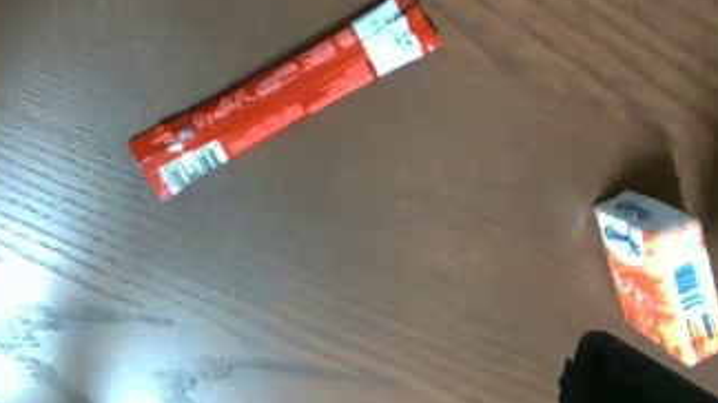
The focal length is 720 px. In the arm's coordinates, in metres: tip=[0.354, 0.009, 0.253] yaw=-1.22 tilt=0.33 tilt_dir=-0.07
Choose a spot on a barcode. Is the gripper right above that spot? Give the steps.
Barcode: at (180, 171)
Going straight down, the gripper lands at: (180, 100)
Gap right in the image ≈ 0.000 m
Gap up in the image ≈ -0.035 m
Image right, in the arm's axes = (cos(yaw), sin(yaw)) = (cos(-1.22), sin(-1.22)) = (0.344, -0.939)
Image up, in the arm's axes = (-sin(yaw), cos(yaw)) = (0.939, 0.344)
Move = gap right × image right + gap up × image up = 0.000 × (0.344, -0.939) + (-0.035) × (0.939, 0.344) = (-0.033, -0.012) m
Goal = tip + move = (0.354, 0.009) + (-0.033, -0.012) = (0.321, -0.003) m
Distance to move = √((-0.033)² + (-0.012)²) = 0.035 m
Lined up (within 0.02 m)? 0.035 ≥ 0.02, so no
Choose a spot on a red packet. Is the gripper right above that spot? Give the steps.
Red packet: at (388, 36)
Going straight down, the gripper lands at: (180, 100)
Gap right in the image ≈ 0.102 m
Gap up in the image ≈ 0.032 m
Image right, in the arm's axes = (cos(yaw), sin(yaw)) = (cos(-1.22), sin(-1.22)) = (0.344, -0.939)
Image up, in the arm's axes = (-sin(yaw), cos(yaw)) = (0.939, 0.344)
Move = gap right × image right + gap up × image up = 0.102 × (0.344, -0.939) + 0.032 × (0.939, 0.344) = (0.065, -0.085) m
Goal = tip + move = (0.354, 0.009) + (0.065, -0.085) = (0.419, -0.076) m
Distance to move = √(0.065² + (-0.085)²) = 0.107 m
Lined up (within 0.02 m)? 0.107 ≥ 0.02, so no
